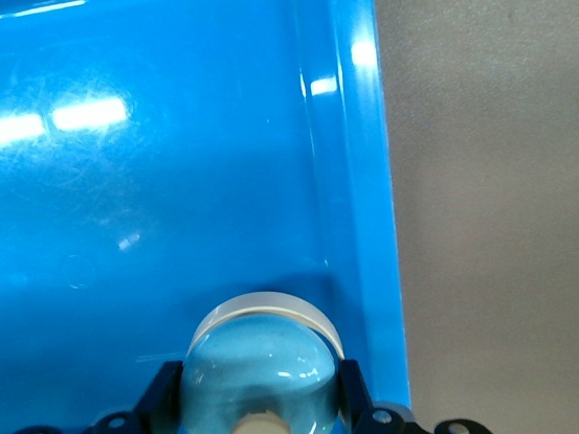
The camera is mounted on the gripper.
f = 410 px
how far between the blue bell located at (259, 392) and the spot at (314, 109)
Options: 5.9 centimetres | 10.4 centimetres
10.4 centimetres
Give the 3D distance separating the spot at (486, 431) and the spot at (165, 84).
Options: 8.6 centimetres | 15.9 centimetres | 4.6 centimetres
15.9 centimetres
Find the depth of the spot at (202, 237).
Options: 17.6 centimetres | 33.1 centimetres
17.6 centimetres
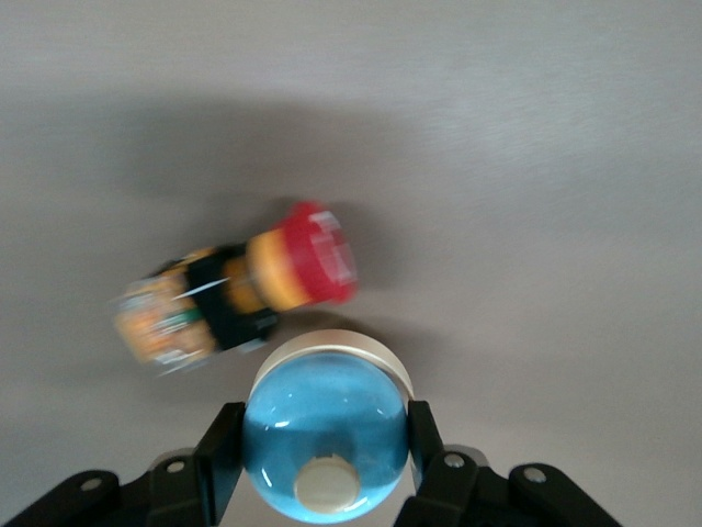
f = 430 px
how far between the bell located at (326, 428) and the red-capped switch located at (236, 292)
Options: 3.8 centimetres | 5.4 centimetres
5.4 centimetres
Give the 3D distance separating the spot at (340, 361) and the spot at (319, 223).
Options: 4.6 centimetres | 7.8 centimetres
4.6 centimetres
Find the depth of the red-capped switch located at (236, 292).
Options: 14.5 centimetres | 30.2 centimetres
14.5 centimetres
